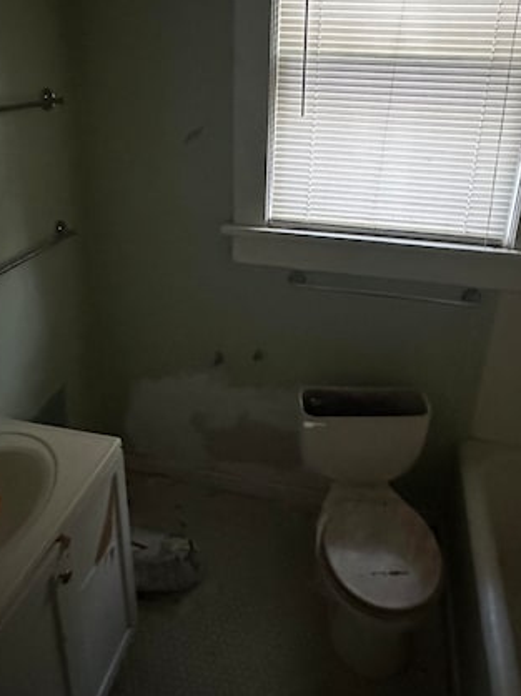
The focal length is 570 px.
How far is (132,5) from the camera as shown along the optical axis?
1600 millimetres

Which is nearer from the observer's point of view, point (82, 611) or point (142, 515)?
point (82, 611)

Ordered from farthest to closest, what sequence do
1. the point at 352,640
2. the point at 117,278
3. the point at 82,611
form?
the point at 117,278 > the point at 352,640 > the point at 82,611

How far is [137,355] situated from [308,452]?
0.76 m

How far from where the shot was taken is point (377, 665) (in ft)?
5.68

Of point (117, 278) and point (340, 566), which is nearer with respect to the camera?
point (340, 566)

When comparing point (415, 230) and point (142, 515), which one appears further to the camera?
point (142, 515)

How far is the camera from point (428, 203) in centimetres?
170

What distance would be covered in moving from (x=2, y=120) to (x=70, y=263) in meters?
0.57

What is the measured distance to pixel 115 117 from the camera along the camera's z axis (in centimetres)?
177

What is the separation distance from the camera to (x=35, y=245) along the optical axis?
173cm

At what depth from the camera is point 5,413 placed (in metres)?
1.76

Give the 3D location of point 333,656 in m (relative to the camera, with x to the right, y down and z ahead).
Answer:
(0.22, 0.90, 1.83)

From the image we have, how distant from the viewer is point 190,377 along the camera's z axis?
218 cm

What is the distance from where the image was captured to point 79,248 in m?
1.99

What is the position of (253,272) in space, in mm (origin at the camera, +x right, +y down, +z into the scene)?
(-22, -271, 1926)

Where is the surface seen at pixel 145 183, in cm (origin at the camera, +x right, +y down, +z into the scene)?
(-38, -56, 186)

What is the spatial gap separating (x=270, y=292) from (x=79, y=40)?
101cm

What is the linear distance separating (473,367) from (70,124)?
154 cm

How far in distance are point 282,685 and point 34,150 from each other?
1.70 meters

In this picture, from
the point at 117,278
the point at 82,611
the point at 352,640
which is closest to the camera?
the point at 82,611

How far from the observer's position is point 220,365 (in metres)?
2.12

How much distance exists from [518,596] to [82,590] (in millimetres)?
1336
